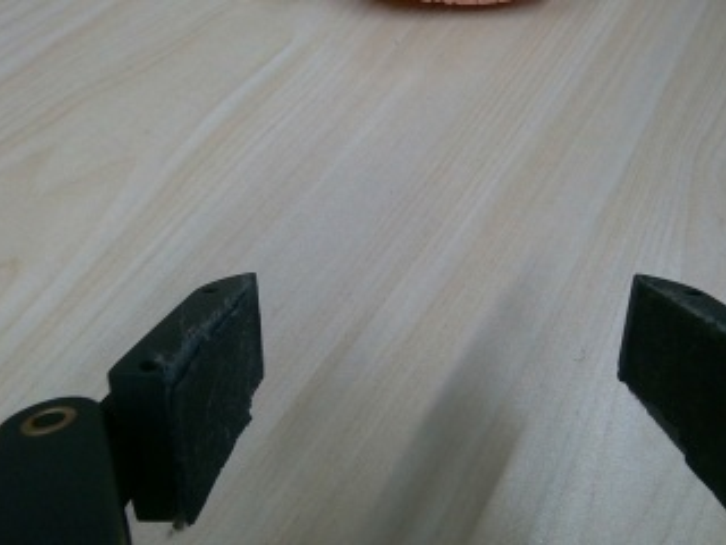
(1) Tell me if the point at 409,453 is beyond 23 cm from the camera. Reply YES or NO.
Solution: NO
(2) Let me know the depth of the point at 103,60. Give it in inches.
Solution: 6.8
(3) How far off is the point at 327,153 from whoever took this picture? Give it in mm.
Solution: 159
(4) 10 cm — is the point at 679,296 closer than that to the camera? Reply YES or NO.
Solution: YES
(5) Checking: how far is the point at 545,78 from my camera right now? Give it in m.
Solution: 0.178
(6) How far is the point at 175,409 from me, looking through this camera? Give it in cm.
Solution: 6.6
